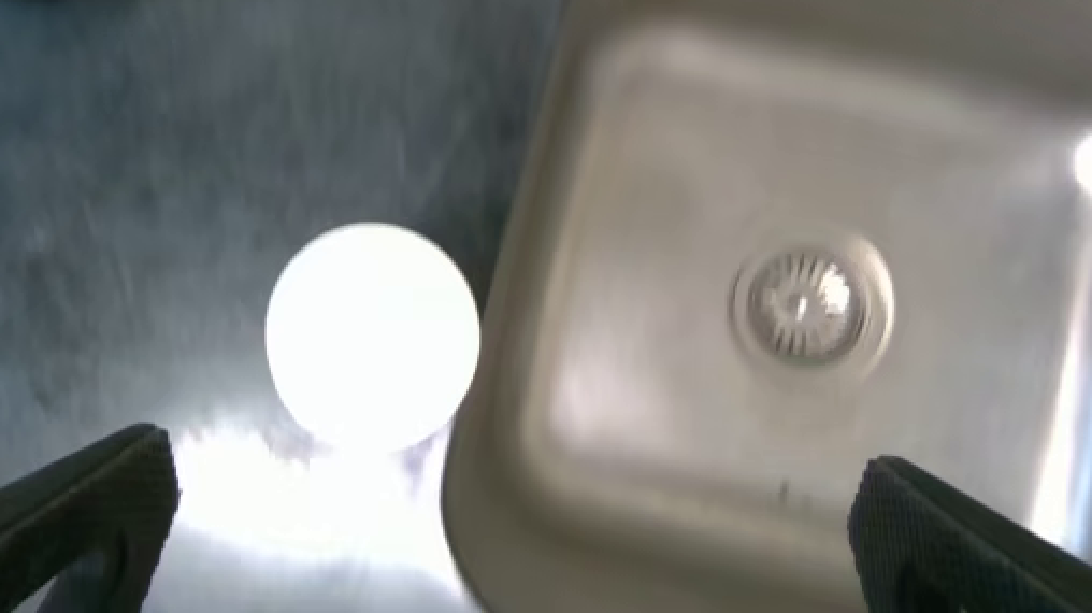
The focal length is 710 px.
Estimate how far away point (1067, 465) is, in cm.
31.3
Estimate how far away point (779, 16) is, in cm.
33.3
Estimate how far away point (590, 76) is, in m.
0.331
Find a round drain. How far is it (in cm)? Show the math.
Position in the image: (805, 312)
Edges: (746, 305), (863, 305)
Span in the image = 863 - 746 = 117 px
Physical span ~ 5.3 cm
Distance from the camera = focal length * physical span / span in the image = 710 * 5.3 / 117 = 32.2 cm
